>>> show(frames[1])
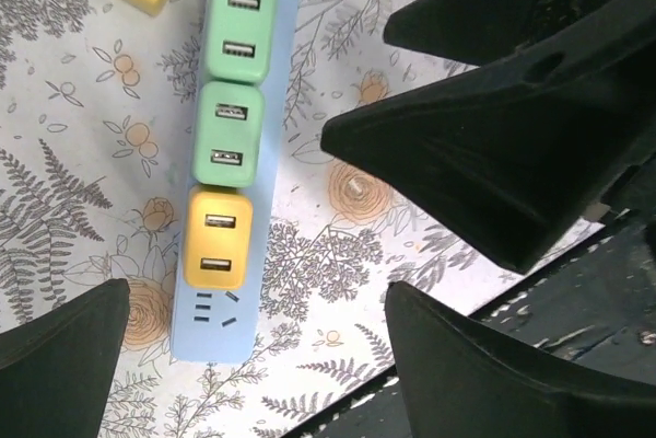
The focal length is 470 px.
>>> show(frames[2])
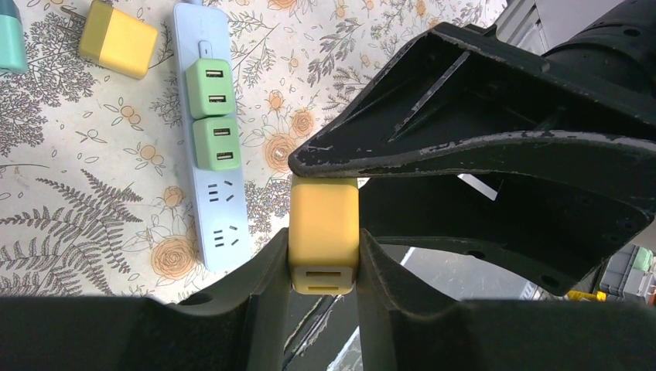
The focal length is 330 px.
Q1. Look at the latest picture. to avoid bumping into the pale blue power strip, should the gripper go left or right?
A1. right

